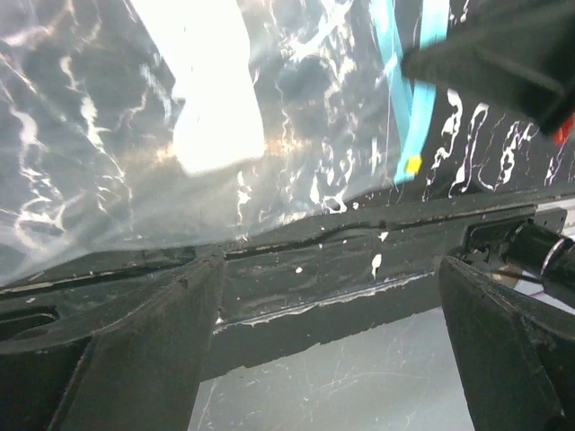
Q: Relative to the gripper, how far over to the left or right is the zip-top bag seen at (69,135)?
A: 6.4 in left
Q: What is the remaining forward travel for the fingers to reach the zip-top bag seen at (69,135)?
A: 4.3 in
